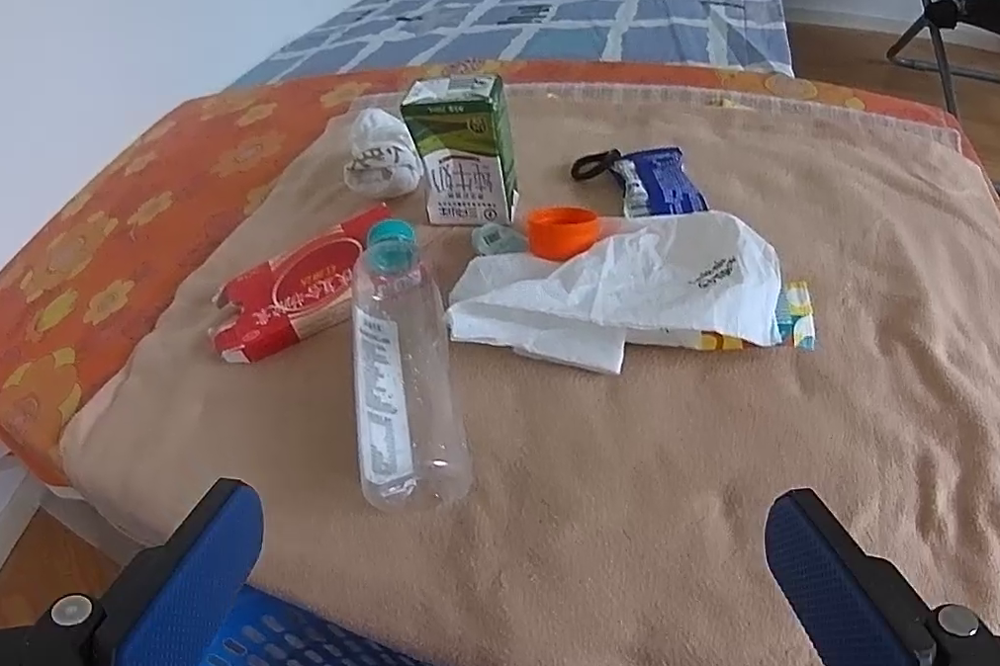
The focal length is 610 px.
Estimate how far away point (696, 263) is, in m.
0.339
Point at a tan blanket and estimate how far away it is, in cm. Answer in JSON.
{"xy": [702, 510], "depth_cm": 26.9}
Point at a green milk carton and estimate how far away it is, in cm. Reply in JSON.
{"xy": [464, 148], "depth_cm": 40.4}
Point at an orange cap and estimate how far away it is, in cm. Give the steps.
Position in the image: (560, 229)
Edge pixels: (526, 234), (599, 234)
Apparent span = 599 - 526 = 73 px
Actual span ≈ 4.7 cm
Depth = focal length * actual span / apparent span = 610 * 4.7 / 73 = 39.3 cm
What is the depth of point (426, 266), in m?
0.428
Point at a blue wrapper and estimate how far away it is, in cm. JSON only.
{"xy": [657, 178], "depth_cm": 43.3}
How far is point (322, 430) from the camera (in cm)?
34.0
